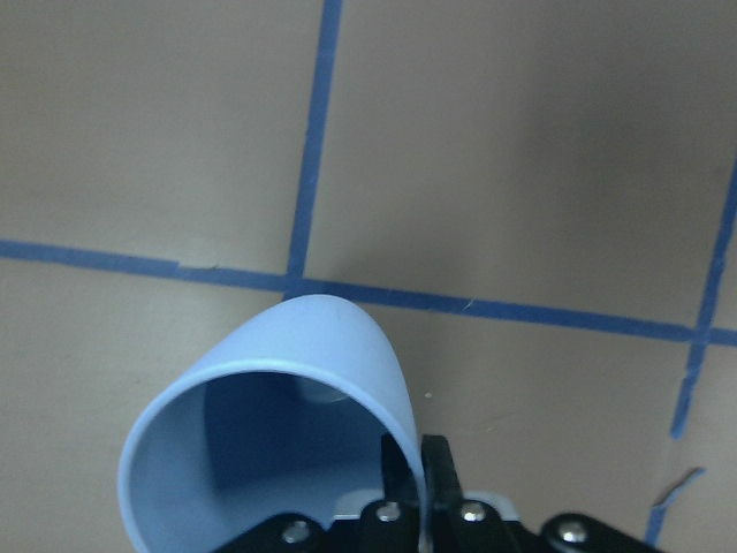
**how about the spot at x=586, y=111, is it farther than 600 millimetres from the camera
1: Yes 2: No**
2

**Need the farther of the spot at x=529, y=106 and the spot at x=508, y=510 from the camera.
1: the spot at x=508, y=510 2: the spot at x=529, y=106**
2

**How far away from the viewer does the spot at x=10, y=278 sit?
1: 511 millimetres 2: 890 millimetres 3: 293 millimetres**
3

**please estimate depth for the spot at x=351, y=145
1: 174 millimetres 2: 518 millimetres 3: 300 millimetres**
3

**Tell me the distance from the viewpoint to the spot at x=686, y=370.
1: 155 millimetres 2: 332 millimetres 3: 72 millimetres**
2

**How far from the camera would you say the spot at x=166, y=347 is?
1: 304 millimetres 2: 181 millimetres**
1

